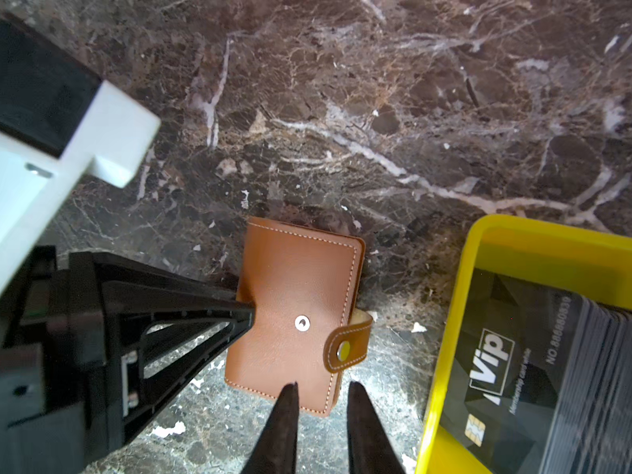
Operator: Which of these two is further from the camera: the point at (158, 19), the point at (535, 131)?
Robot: point at (158, 19)
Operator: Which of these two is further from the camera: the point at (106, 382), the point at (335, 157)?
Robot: point at (335, 157)
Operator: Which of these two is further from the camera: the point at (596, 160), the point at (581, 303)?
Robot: point at (596, 160)
